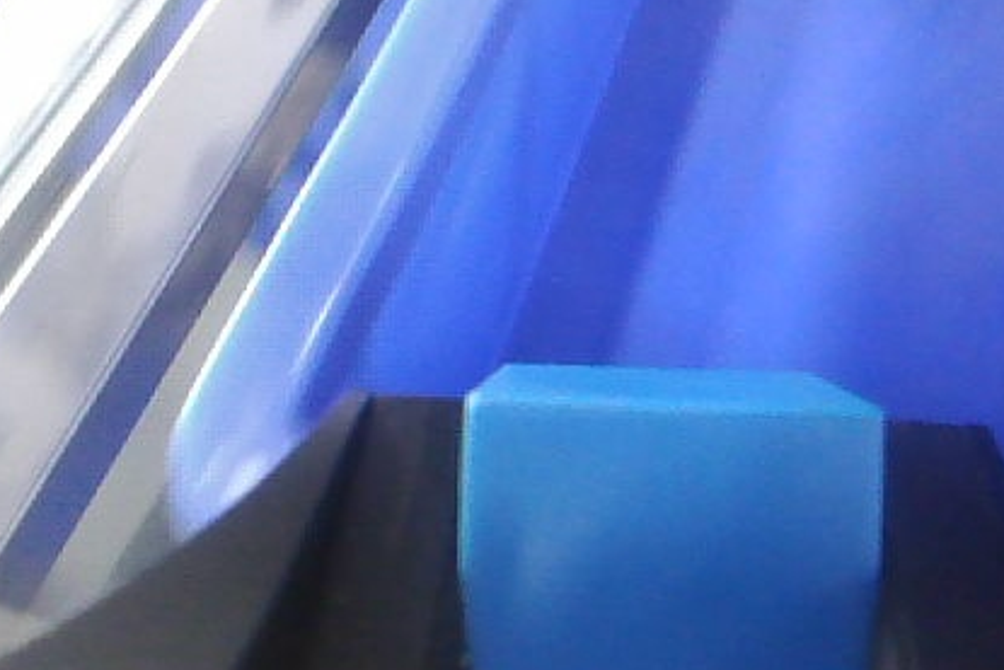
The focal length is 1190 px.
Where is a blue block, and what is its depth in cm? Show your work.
Position in the image: (671, 550)
Endpoints: (466, 593), (872, 605)
Span in the image = √((872 − 466)² + (605 − 593)²) = 406 px
Real span ≈ 3.2 cm
Distance from the camera = focal length × real span / span in the image = 1190 × 3.2 / 406 = 9.4 cm
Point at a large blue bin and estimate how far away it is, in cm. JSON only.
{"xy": [966, 66], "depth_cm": 49.8}
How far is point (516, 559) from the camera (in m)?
0.093
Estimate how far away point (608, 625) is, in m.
0.094
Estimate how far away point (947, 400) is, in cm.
40.4
